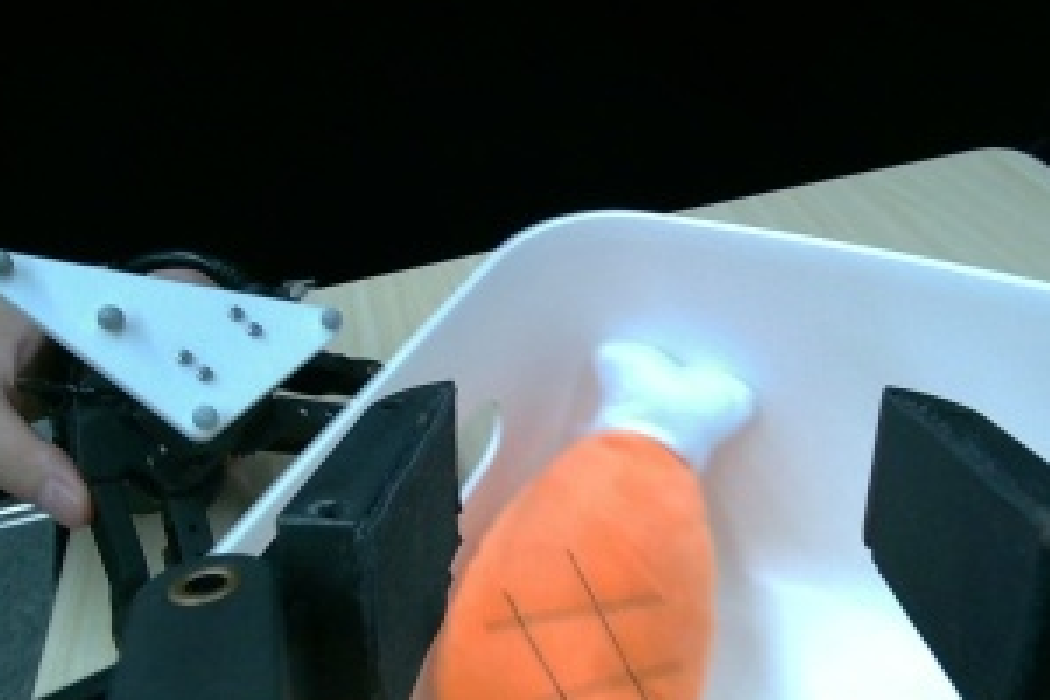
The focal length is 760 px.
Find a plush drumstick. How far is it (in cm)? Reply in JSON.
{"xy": [572, 645], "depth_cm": 20.9}
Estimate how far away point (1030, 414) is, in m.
0.21
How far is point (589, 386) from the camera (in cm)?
25.2
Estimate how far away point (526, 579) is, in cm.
21.5
